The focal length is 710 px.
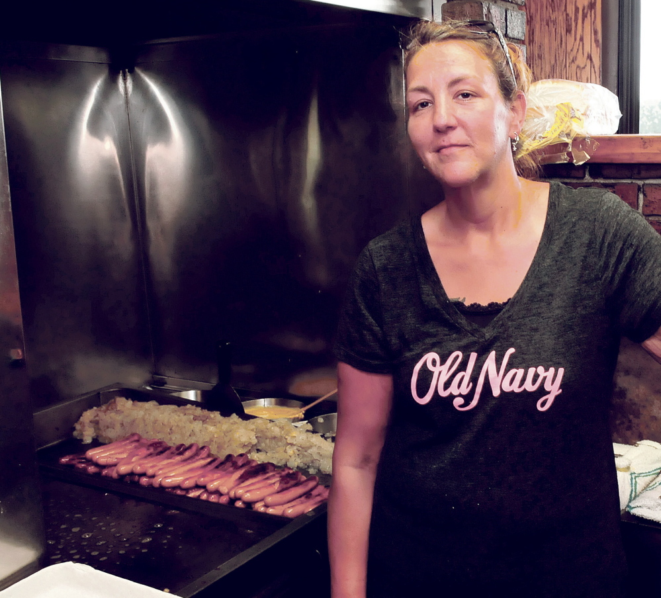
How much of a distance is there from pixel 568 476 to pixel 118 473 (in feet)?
5.02

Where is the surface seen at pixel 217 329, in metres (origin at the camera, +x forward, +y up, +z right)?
(3.28, -0.14, -0.52)

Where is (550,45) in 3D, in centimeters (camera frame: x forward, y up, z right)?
(291, 103, 90)

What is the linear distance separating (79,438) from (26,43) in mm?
1593

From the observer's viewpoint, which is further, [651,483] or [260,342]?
[260,342]

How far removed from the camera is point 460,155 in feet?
4.42

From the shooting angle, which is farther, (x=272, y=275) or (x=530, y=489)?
(x=272, y=275)

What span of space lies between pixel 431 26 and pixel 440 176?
12.8 inches

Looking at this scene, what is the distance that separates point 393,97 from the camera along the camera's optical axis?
259cm

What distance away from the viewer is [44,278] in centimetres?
298

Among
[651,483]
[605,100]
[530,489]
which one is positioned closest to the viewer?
[530,489]

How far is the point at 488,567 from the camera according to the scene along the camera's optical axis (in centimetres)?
133

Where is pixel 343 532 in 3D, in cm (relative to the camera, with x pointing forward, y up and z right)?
(149, -49, 3)

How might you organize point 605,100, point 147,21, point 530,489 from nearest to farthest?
point 530,489 → point 605,100 → point 147,21

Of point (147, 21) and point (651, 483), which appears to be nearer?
point (651, 483)

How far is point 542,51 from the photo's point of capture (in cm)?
293

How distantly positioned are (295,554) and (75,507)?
2.41 ft

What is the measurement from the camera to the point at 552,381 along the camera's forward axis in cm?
129

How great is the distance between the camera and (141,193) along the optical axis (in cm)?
339

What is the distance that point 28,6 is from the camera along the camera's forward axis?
8.16ft

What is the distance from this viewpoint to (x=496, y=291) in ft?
4.47

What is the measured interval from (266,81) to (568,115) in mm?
1222

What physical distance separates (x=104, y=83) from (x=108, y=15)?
0.57 meters
